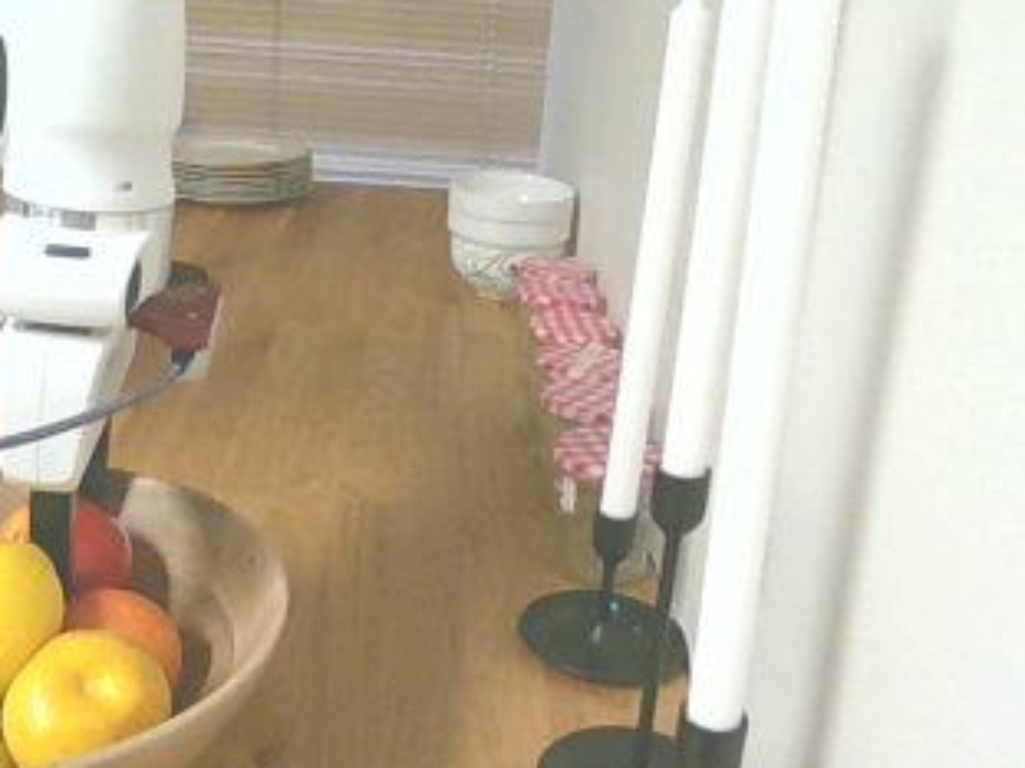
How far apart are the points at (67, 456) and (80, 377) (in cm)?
3.8
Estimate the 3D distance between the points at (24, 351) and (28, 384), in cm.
1.5
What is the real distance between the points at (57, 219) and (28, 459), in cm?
11.7
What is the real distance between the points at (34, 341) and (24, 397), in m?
0.026
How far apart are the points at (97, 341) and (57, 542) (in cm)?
12.6
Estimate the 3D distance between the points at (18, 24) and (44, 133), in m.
0.052
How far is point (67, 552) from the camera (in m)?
0.665
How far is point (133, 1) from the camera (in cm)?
59.8
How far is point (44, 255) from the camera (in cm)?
60.9
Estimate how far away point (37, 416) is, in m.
0.595
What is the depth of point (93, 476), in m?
0.755
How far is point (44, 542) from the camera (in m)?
0.663
